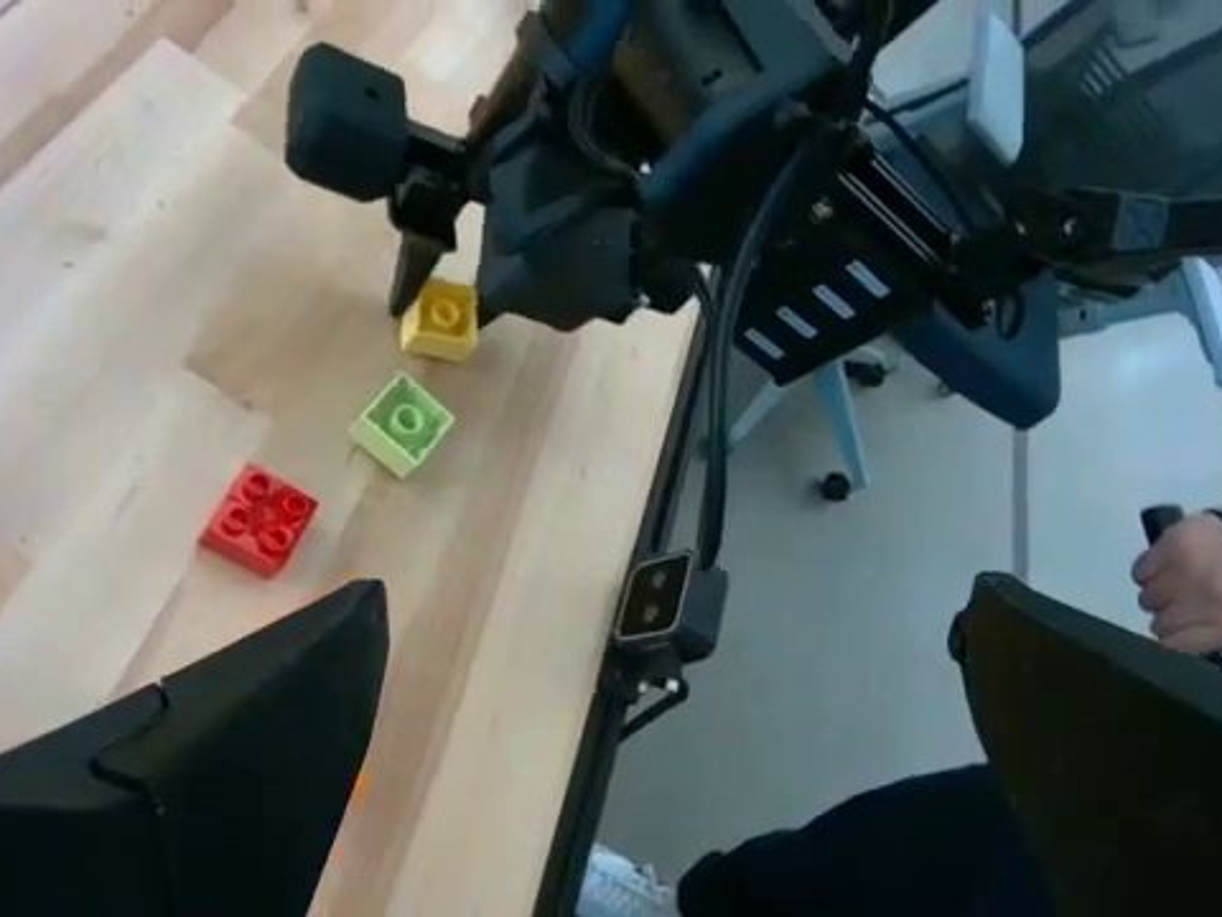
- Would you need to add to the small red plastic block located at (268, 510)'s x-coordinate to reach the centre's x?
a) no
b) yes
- b
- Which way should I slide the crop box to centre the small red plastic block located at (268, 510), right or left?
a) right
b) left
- b
